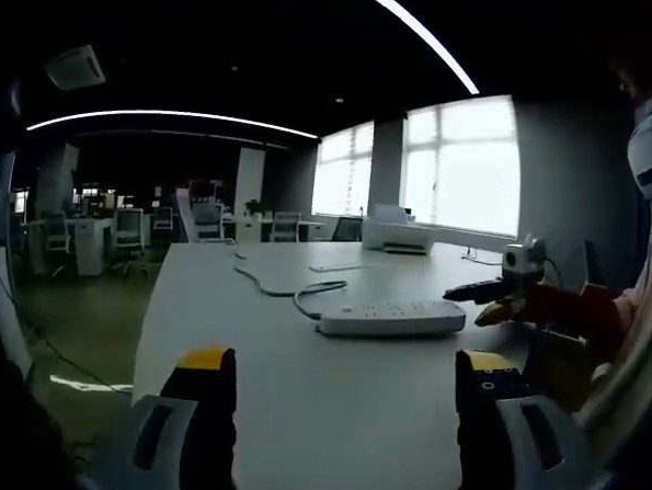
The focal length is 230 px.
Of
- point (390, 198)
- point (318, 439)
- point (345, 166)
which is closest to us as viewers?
point (318, 439)

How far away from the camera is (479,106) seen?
6.786 ft

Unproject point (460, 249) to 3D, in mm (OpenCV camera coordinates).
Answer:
(1149, 38, 1731)

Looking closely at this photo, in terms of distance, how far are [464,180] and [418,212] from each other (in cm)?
81.2

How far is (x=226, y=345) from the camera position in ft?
0.825

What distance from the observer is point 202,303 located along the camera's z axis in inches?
14.53

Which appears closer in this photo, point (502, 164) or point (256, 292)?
point (256, 292)

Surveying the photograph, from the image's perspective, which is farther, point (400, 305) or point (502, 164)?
point (502, 164)

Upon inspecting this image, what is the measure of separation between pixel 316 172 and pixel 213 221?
2852mm

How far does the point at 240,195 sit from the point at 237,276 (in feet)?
18.053

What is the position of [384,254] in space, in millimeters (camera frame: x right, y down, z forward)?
(294, 50, 1144)

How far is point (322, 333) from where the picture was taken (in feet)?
1.033

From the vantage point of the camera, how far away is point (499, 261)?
1.177 m

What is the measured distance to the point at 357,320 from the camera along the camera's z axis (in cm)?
30.1

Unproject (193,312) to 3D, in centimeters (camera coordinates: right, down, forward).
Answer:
(-22.0, 11.1, 32.3)

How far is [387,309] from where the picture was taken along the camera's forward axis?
1.086ft

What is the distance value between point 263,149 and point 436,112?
14.996ft

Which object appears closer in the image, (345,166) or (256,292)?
(256,292)

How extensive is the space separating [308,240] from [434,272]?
10.039 feet

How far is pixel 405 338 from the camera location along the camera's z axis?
305mm

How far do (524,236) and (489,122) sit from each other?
146.0 centimetres

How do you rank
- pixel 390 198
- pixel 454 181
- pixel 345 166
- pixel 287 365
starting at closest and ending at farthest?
1. pixel 287 365
2. pixel 454 181
3. pixel 390 198
4. pixel 345 166

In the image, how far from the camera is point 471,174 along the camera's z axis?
232.6 cm
